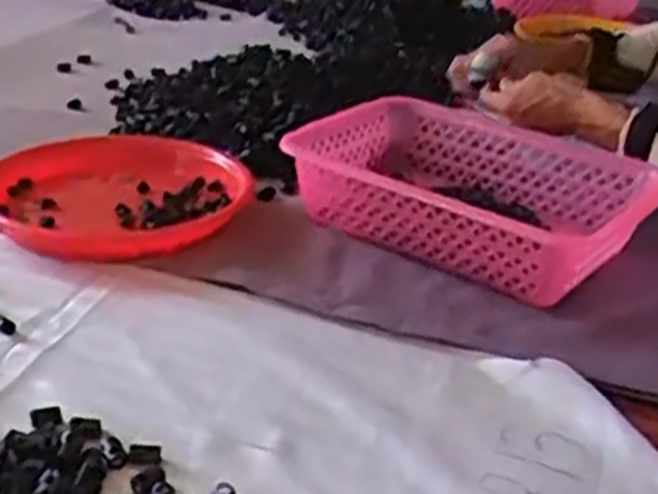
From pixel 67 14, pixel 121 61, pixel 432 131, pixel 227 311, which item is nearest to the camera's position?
pixel 227 311

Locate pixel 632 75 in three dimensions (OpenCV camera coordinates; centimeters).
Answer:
(24.5, -13.9, 78.8)

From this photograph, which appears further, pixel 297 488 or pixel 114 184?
pixel 114 184

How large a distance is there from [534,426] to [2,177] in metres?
0.514

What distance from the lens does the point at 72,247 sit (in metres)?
0.739

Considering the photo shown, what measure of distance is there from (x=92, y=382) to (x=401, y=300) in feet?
0.750

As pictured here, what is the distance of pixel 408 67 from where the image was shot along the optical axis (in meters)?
1.003

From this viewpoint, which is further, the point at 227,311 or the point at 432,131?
the point at 432,131

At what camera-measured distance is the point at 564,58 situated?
0.844 m

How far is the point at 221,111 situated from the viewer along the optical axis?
0.922m

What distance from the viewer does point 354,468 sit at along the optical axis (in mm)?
549

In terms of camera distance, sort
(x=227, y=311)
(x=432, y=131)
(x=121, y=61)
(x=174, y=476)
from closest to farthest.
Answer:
(x=174, y=476)
(x=227, y=311)
(x=432, y=131)
(x=121, y=61)

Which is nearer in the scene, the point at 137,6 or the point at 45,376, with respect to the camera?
the point at 45,376

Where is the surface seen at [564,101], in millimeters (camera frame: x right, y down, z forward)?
(179, -111, 738)

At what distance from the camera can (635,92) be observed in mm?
802

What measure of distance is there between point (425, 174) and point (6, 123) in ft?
1.555

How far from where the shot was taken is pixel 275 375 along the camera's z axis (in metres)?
0.613

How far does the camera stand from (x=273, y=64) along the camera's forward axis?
955mm

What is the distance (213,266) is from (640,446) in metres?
0.334

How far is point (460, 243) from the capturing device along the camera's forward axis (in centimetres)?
69.8

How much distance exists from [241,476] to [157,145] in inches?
17.02

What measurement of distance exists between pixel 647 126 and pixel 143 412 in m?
0.407

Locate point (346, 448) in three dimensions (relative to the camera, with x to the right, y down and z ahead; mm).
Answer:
(11, 122, 561)
